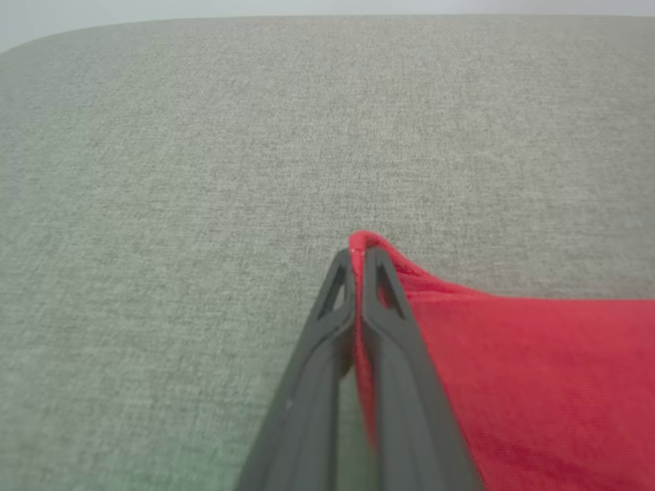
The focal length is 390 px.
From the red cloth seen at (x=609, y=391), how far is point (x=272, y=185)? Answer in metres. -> roughly 0.120 metres
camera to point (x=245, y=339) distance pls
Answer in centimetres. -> roughly 10.8 centimetres
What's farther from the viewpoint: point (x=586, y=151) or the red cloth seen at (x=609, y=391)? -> point (x=586, y=151)
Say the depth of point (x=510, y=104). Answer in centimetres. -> roughly 16.3 centimetres
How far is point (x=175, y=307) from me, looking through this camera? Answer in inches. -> roughly 4.6 inches
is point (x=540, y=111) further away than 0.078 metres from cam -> yes
